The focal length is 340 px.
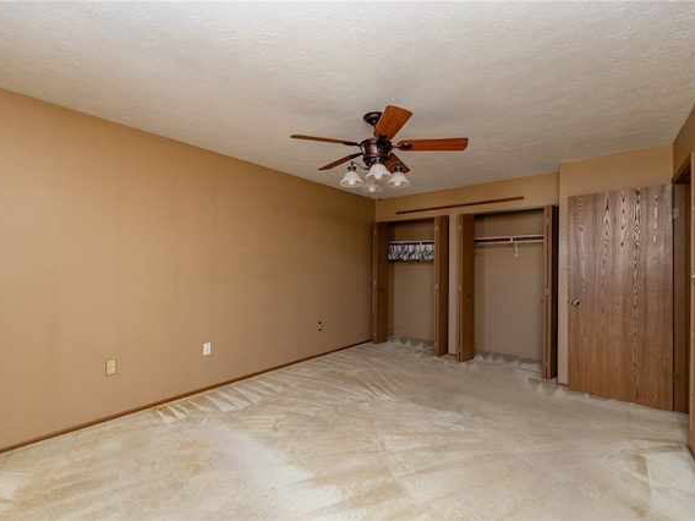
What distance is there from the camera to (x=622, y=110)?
2582 mm

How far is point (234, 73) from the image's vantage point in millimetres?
2064

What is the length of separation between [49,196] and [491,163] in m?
4.06

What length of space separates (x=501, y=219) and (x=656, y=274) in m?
1.96

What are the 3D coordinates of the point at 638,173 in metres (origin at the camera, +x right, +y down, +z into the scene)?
(2.81, -0.85, 3.43)

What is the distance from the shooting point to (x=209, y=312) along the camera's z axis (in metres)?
3.47

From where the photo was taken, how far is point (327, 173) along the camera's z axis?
4181 mm

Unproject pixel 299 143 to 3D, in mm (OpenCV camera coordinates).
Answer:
(-456, -1093, 3211)

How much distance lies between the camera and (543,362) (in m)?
4.00

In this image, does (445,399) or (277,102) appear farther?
(445,399)

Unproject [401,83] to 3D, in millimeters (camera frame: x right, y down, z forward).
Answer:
(337, -1106, 2169)

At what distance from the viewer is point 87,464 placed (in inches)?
84.7

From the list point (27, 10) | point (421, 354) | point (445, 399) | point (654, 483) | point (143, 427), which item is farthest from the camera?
point (421, 354)

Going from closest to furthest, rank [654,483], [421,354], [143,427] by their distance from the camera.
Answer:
[654,483], [143,427], [421,354]

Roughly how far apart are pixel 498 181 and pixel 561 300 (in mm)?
1677

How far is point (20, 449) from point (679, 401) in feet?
17.1

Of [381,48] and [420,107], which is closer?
[381,48]

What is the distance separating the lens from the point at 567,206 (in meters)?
3.79

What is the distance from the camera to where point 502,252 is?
4907 millimetres

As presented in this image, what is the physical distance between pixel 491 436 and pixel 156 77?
3378 mm

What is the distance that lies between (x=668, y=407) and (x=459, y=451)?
221cm

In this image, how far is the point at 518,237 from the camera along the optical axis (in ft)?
15.1
